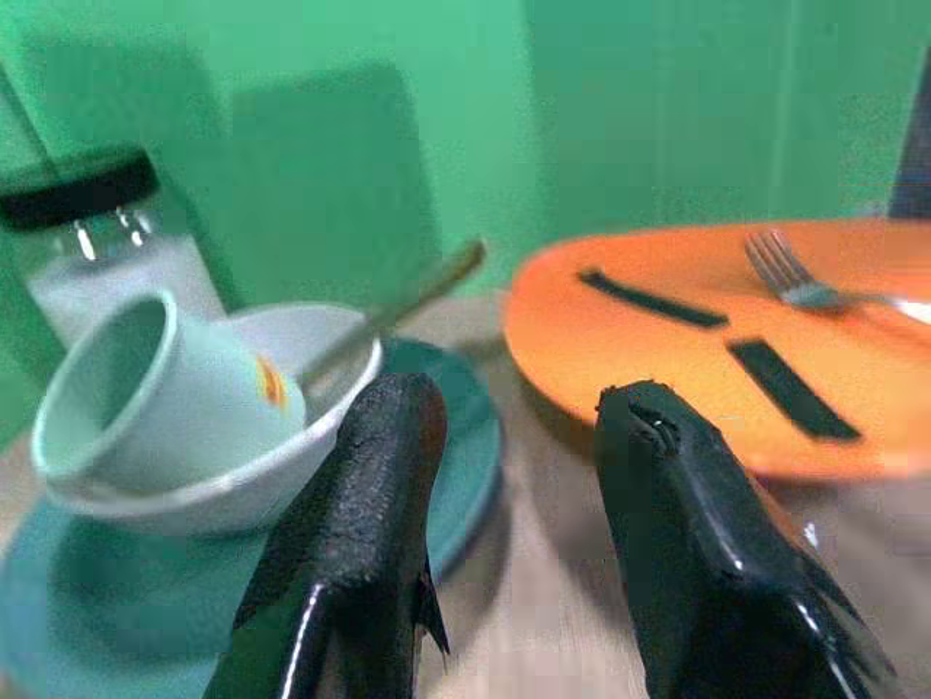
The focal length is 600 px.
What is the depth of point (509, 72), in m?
0.371
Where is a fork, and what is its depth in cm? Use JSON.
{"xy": [774, 261], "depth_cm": 30.5}
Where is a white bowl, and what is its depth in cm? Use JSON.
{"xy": [243, 498], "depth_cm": 21.7}
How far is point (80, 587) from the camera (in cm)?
23.7
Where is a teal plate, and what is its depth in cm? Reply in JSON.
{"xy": [121, 615], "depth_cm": 23.3}
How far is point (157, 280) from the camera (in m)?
0.362
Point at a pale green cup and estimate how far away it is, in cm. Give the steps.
Position in the image: (160, 404)
Opposite edges: (118, 488), (223, 334)
Size in the image = √((223 - 118)² + (488 - 334)²) = 186 px
Real size ≈ 6.4 cm
Depth = focal length × real size / size in the image = 600 × 6.4 / 186 = 20.6 cm
